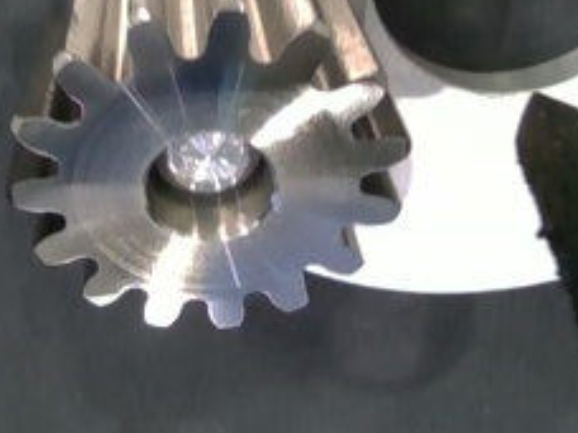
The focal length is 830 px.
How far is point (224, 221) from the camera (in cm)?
11.3
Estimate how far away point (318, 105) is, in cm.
10.1
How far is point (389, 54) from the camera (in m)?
0.136
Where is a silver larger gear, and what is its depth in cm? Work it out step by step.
Location: (224, 153)
Edge pixels: (23, 208), (370, 52)
Size in pixels = √((370 - 23)² + (208 - 52)²) = 380 px
Real size ≈ 5.0 cm
Depth = focal length × real size / size in pixels = 830 × 5.0 / 380 = 10.9 cm
